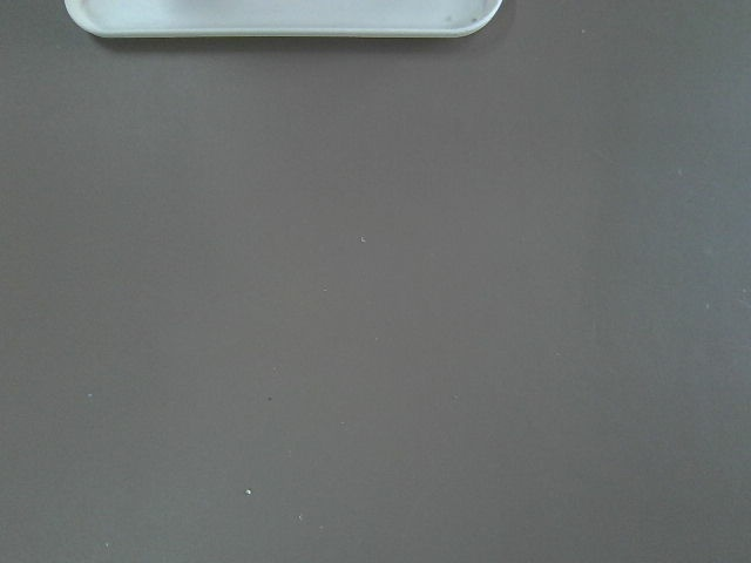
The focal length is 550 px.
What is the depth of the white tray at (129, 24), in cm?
38.4
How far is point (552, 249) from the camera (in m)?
0.354
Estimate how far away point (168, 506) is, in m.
0.359
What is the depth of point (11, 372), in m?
0.374
